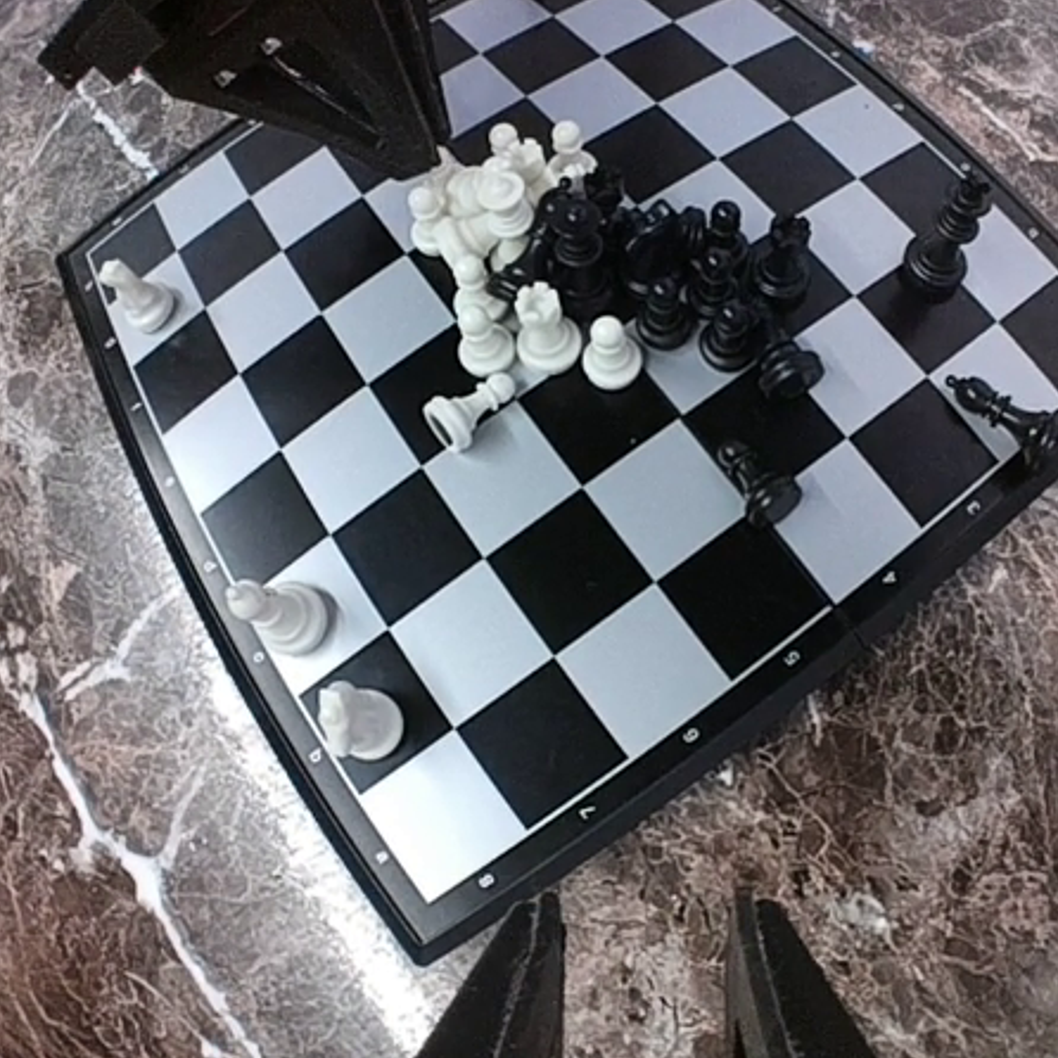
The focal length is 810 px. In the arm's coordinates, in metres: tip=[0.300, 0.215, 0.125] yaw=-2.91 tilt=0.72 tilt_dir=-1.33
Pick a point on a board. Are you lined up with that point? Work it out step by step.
Board: pixel (565, 603)
Spot straight below the gripper: (649, 838)
Gap right in the image ≈ -0.021 m
Gap up in the image ≈ 0.060 m
Image right, in the arm's axes = (cos(yaw), sin(yaw)) = (cos(-2.91), sin(-2.91)) = (-0.973, -0.230)
Image up, in the arm's axes = (-sin(yaw), cos(yaw)) = (0.230, -0.973)
Move = gap right × image right + gap up × image up = -0.021 × (-0.973, -0.230) + 0.060 × (0.230, -0.973) = (0.034, -0.054) m
Target = tip + move = (0.300, 0.215) + (0.034, -0.054) = (0.334, 0.161) m
Distance to move = √(0.034² + (-0.054)²) = 0.064 m
Lined up (within 0.02 m)? 0.064 ≥ 0.02, so no
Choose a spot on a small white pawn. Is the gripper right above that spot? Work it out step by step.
Small white pawn: pixel (613, 361)
Spot straight below the gripper: (649, 838)
Gap right in the image ≈ -0.008 m
Gap up in the image ≈ 0.123 m
Image right, in the arm's axes = (cos(yaw), sin(yaw)) = (cos(-2.91), sin(-2.91)) = (-0.973, -0.230)
Image up, in the arm's axes = (-sin(yaw), cos(yaw)) = (0.230, -0.973)
Move = gap right × image right + gap up × image up = -0.008 × (-0.973, -0.230) + 0.123 × (0.230, -0.973) = (0.036, -0.118) m
Target = tip + move = (0.300, 0.215) + (0.036, -0.118) = (0.336, 0.097) m
Distance to move = √(0.036² + (-0.118)²) = 0.123 m
Lined up (within 0.02 m)? 0.123 ≥ 0.02, so no
